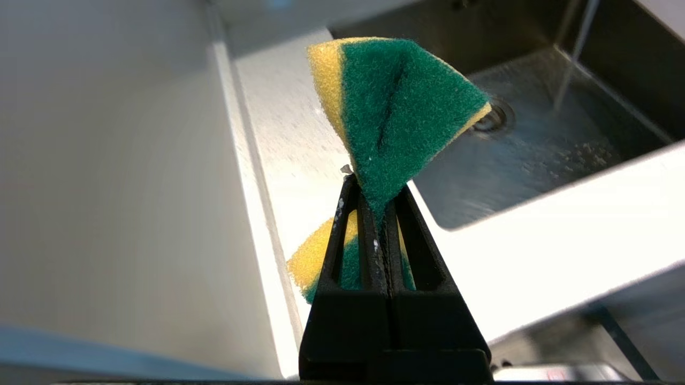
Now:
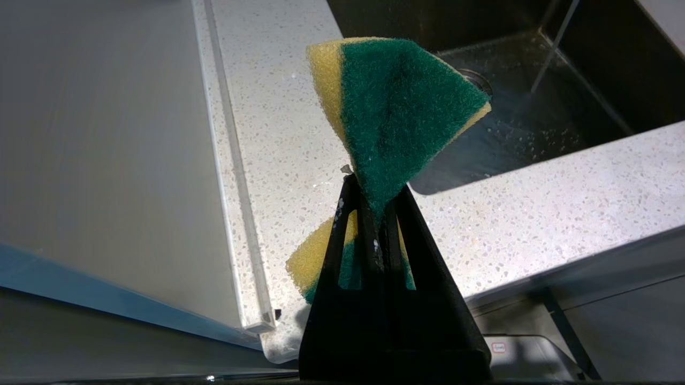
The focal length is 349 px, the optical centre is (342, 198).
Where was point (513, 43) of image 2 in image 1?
[531, 63]
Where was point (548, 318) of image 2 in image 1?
[610, 341]
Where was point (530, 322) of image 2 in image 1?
[589, 347]
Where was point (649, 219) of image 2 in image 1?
out of view
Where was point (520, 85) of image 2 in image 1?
[543, 104]
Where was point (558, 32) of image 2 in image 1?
[575, 45]
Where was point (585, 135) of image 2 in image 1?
[619, 147]
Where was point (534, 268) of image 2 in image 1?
[575, 297]
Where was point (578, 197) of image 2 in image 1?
[614, 219]
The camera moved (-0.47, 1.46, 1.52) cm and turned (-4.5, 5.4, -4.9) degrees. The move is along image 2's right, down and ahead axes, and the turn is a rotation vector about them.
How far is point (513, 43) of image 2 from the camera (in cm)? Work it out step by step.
Same point in image 1: (531, 63)
Lens distortion: small
Corrected for the turn = (531, 63) rotated by (4.5, -5.4, 4.9) degrees = (507, 53)
Parallax in y = 53 - 43 = 10 px
Pixels from centre = 53 - 198 = -145 px
Depth = (focal length * move down - pixels from centre * move ahead) / parallax = (349 * 1.46 - (-145) * 1.52) / 10 = (509.54 - (-220.4)) / 10 = 729.94 / 10 = 73.0 cm
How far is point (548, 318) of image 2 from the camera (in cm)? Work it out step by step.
Same point in image 1: (610, 341)
Lens distortion: small
Corrected for the turn = (610, 341) rotated by (4.5, -5.4, 4.9) degrees = (544, 321)
Parallax in x = 544 - 548 = -4 px, too small to triangulate
Depth ≈ 104.4 cm
